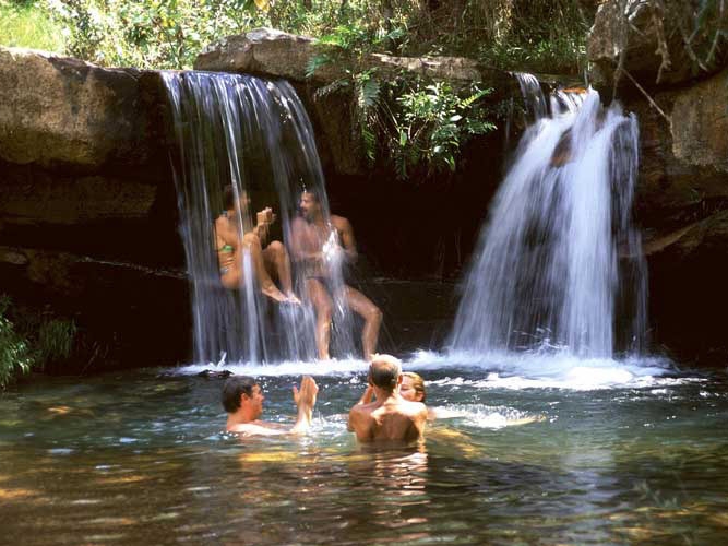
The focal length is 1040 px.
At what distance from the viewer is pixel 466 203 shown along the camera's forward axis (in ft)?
45.1

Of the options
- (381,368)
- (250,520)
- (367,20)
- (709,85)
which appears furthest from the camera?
(367,20)

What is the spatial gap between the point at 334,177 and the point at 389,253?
1.48m

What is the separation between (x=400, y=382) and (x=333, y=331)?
19.4 ft

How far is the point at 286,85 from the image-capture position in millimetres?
12486

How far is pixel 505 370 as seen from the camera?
10901mm

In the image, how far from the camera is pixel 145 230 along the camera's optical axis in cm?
1261

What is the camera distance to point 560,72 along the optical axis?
1496 cm

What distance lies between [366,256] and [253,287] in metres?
2.02

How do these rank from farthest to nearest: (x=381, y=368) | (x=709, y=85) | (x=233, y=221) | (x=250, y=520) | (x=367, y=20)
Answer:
(x=367, y=20), (x=233, y=221), (x=709, y=85), (x=381, y=368), (x=250, y=520)

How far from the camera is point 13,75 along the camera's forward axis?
1083cm

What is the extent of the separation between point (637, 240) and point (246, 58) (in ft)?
16.7

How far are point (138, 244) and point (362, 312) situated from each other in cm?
287

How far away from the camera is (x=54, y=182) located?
11867 mm

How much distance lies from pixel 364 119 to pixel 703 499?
26.6ft

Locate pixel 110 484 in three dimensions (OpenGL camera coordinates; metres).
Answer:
(-1.40, -1.16, -5.72)

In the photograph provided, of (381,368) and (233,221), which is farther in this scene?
(233,221)

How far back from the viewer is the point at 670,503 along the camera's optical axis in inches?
198

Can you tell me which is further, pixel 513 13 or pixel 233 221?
pixel 513 13

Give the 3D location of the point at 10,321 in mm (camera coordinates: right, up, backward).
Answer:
(-3930, -540, -11536)

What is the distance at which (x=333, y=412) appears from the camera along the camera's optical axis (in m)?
8.38

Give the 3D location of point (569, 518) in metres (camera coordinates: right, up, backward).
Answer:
(0.94, -1.12, -4.78)

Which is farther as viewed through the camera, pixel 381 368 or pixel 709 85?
pixel 709 85
